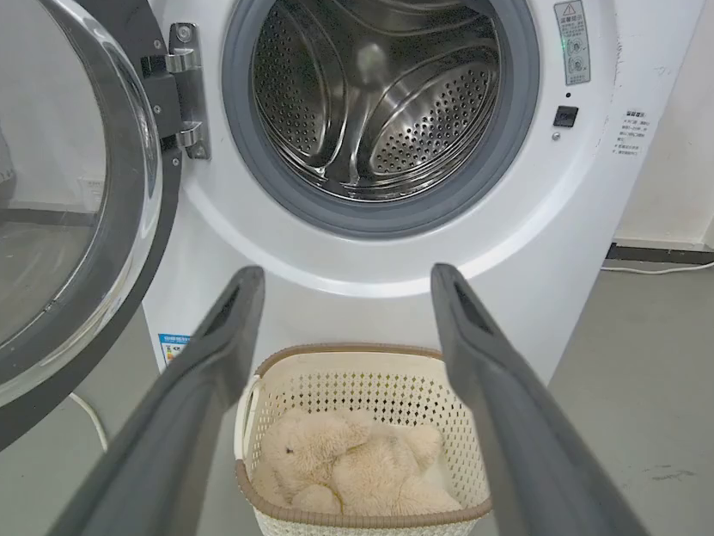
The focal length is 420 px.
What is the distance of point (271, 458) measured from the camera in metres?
0.507

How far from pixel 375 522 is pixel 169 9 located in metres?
0.544

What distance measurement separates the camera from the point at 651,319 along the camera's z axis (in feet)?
3.102

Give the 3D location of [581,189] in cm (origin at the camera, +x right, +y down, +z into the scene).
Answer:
(25.7, -9.0, 47.5)

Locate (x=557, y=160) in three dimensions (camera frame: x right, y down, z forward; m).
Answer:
(0.230, -0.124, 0.476)

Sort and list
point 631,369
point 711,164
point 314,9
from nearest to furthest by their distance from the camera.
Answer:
point 314,9, point 631,369, point 711,164

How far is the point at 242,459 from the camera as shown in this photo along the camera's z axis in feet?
1.466

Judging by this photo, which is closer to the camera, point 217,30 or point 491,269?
point 217,30

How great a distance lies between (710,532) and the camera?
554 millimetres

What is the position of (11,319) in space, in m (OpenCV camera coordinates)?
(-0.274, 0.041, 0.328)

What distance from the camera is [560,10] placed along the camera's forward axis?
1.294 feet

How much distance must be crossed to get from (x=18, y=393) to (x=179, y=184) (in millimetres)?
250

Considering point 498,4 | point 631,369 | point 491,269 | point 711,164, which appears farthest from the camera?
point 711,164

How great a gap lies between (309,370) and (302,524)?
0.216m

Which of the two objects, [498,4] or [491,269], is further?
[491,269]

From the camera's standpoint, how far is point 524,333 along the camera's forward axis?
0.594 metres

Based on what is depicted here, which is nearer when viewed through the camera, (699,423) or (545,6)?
(545,6)

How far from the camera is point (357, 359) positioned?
0.606m

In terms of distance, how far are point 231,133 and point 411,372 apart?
0.402 m

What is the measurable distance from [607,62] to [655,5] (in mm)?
60

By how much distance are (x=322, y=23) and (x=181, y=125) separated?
40.8 cm

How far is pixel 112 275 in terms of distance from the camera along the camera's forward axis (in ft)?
1.099

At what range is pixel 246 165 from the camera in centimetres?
49.6
